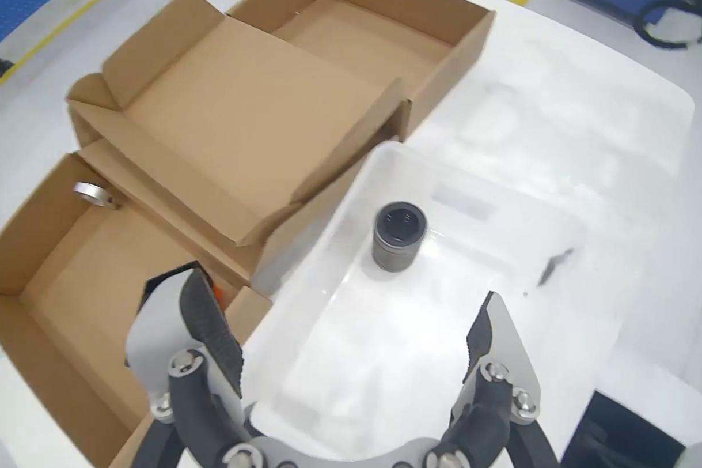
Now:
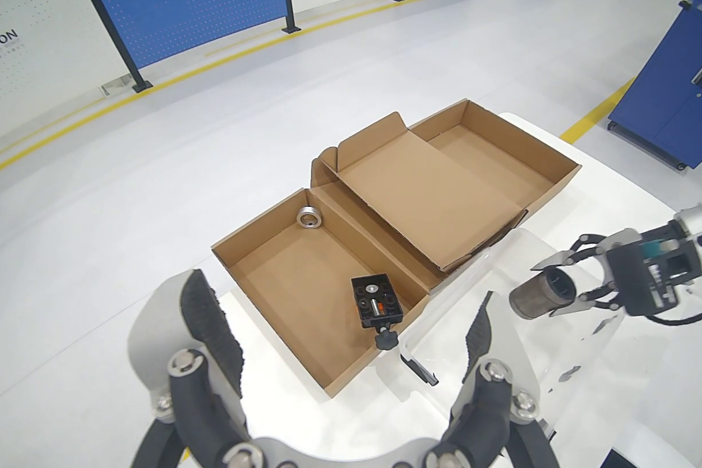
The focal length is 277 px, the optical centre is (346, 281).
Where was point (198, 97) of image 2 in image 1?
[60, 60]
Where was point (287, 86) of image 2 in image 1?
hidden
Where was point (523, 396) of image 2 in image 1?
on the gripper
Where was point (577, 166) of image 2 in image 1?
[488, 13]
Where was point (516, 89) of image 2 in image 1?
out of view
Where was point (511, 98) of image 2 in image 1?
out of view
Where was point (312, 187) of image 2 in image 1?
[81, 148]
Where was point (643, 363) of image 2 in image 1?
[611, 307]
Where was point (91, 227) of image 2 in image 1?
out of view
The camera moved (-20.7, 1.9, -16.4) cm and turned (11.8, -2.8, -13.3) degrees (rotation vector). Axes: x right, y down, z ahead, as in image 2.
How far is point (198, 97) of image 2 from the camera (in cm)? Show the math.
In image 1: (60, 60)
Lens distortion: too large to triangulate
Depth ≈ 182.5 cm
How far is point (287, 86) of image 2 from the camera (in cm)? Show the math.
In image 1: hidden, so can't triangulate
Depth ≈ 187.4 cm
